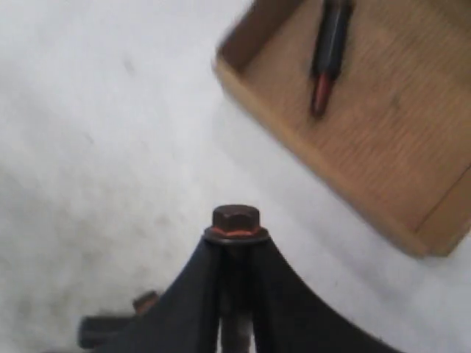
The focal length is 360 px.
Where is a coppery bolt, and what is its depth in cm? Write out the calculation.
Position in the image: (229, 217)
Opposite edges: (213, 218), (259, 218)
Apparent span = 259 − 213 = 46 px
Actual span ≈ 1.4 cm
Depth = focal length × actual span ÷ apparent span = 360 × 1.4 ÷ 46 = 11.0 cm
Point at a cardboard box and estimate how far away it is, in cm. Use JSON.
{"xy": [390, 145], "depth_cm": 20.5}
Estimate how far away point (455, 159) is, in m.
0.202
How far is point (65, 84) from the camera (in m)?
0.215
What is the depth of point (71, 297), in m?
0.208
